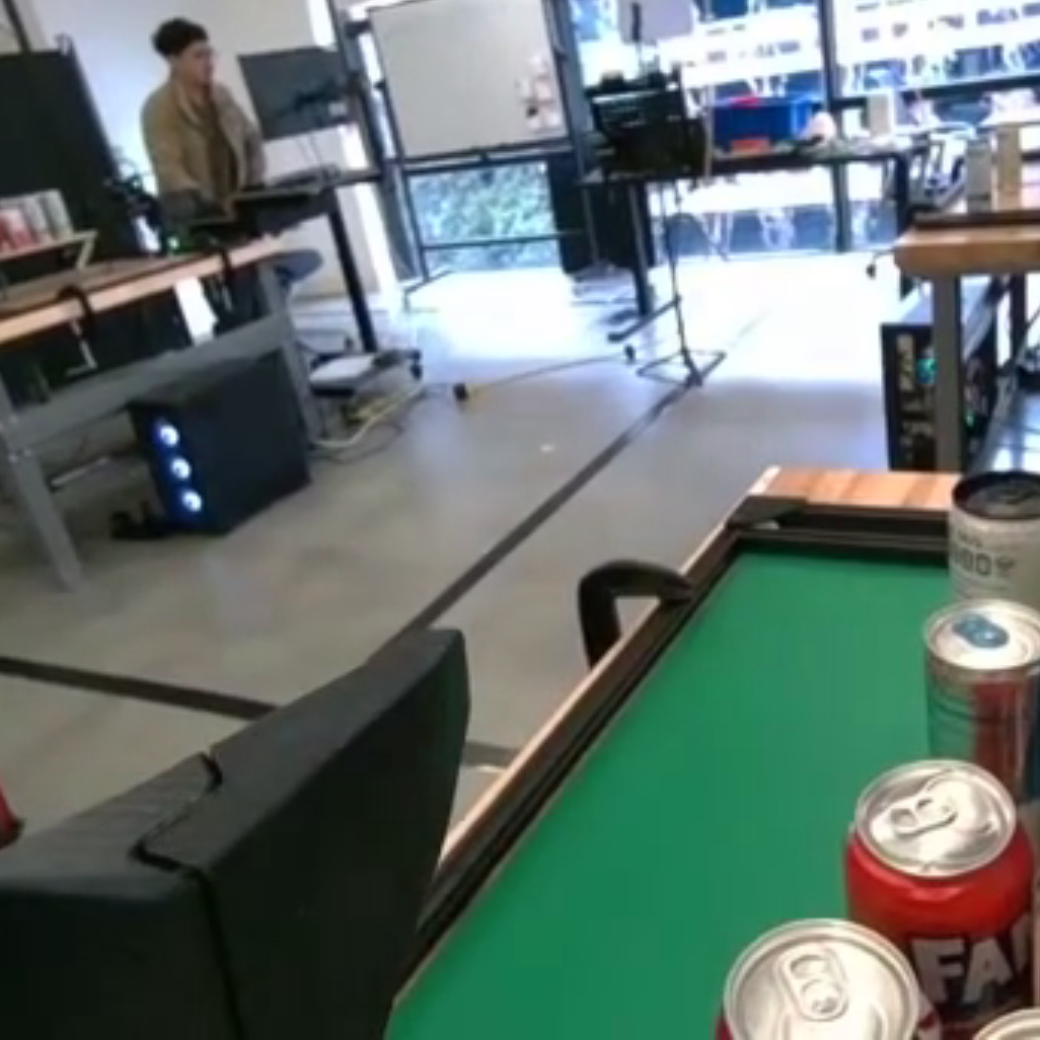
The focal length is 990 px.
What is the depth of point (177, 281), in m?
3.579
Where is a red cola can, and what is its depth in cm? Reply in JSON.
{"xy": [941, 868], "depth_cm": 31.3}
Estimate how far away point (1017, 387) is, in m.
3.296
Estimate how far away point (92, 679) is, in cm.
275.4
